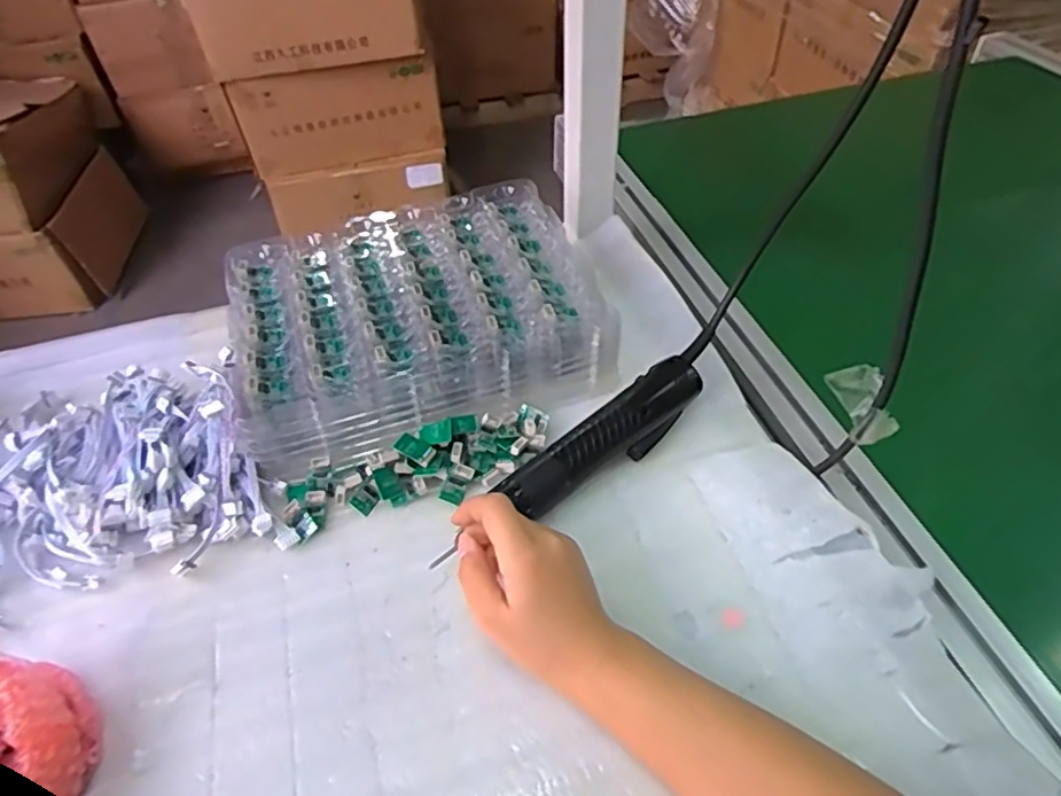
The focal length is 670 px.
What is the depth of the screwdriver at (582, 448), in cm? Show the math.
Opposite edges: (513, 505), (695, 367)
Real size across the view ~ 15.7 cm
Apparent size = sqrt((695 - 513)**2 + (505 - 367)**2) = 228 px
Distance from the camera = focal length * real size / apparent size = 670 * 15.7 / 228 = 46.1 cm
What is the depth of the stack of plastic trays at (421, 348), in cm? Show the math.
Opposite edges: (230, 371), (594, 282)
Real size across the view ~ 31.0 cm
Apparent size = sqrt((594 - 230)**2 + (371 - 282)**2) = 375 px
Distance from the camera = focal length * real size / apparent size = 670 * 31.0 / 375 = 55.4 cm
